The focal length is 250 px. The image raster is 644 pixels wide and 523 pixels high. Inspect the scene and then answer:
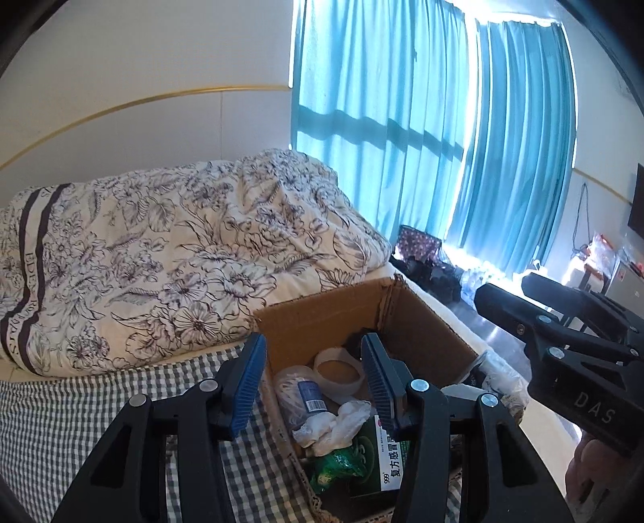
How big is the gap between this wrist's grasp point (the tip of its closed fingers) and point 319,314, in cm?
21.3

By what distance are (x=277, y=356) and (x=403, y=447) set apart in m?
0.22

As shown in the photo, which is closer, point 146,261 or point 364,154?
point 146,261

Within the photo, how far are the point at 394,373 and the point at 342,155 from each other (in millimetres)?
1437

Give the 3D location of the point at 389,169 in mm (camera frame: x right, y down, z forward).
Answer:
(514, -707, 1484)

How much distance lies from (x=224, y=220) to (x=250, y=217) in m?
0.06

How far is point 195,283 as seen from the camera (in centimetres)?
44.6

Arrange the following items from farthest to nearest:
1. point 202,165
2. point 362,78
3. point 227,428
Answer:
1. point 362,78
2. point 202,165
3. point 227,428

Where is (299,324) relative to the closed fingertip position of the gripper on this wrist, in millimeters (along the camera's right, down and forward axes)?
(-17, 32, 205)

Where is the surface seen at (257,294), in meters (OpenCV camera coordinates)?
(-0.101, 0.034, 0.454)

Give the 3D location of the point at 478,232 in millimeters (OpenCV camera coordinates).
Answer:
(1461, -385, 1802)

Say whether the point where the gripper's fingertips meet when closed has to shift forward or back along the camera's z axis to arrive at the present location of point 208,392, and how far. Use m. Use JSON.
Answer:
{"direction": "back", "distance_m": 0.058}

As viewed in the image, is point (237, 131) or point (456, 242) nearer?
point (237, 131)

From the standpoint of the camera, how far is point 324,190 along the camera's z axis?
27.18 inches

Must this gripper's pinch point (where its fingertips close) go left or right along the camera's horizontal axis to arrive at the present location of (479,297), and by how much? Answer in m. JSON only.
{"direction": "right", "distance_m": 0.094}

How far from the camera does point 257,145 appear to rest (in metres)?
1.04

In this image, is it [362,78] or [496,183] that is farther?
[496,183]

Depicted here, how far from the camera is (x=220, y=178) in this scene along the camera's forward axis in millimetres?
618

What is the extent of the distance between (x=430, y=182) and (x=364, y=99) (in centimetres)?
87.0

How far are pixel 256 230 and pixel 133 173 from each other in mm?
500

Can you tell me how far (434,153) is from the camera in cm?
153.4

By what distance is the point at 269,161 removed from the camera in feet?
2.12

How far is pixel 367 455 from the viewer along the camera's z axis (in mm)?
210

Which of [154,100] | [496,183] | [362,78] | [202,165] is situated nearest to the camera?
[202,165]

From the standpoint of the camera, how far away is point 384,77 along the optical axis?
3.593 ft

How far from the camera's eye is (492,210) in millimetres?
1624

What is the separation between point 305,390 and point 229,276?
273 millimetres
